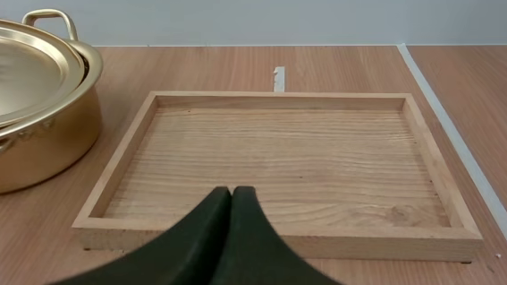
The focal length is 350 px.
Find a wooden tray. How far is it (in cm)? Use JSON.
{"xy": [348, 173], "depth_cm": 27.6}
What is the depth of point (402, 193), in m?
0.259
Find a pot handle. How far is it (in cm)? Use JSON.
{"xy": [32, 16], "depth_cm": 35.4}
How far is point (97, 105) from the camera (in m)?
0.317
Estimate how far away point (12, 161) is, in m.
0.255
